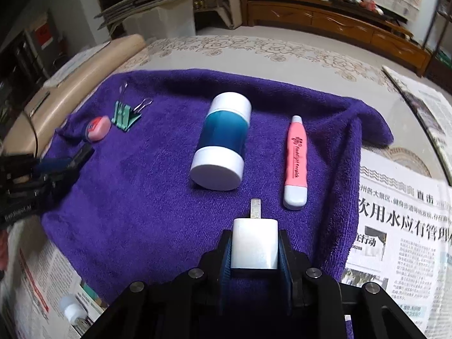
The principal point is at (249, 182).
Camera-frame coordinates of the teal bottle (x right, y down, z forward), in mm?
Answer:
(-20, -28, 123)
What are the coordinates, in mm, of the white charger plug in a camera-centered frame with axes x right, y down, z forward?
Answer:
(0, 30, 102)
